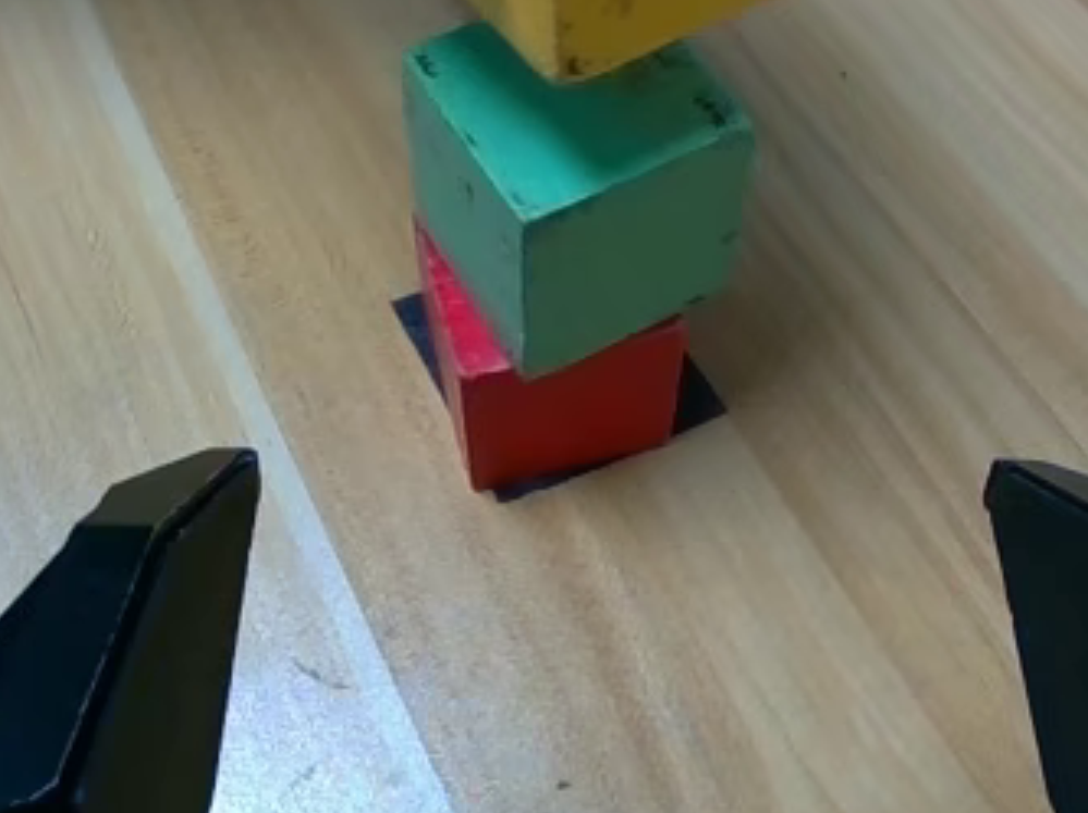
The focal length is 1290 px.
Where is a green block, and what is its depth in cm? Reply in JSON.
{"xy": [579, 207], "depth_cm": 18.0}
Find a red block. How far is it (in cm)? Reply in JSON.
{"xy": [609, 406], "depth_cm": 23.2}
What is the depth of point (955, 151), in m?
0.286
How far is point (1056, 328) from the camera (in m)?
0.260
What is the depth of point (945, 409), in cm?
25.1
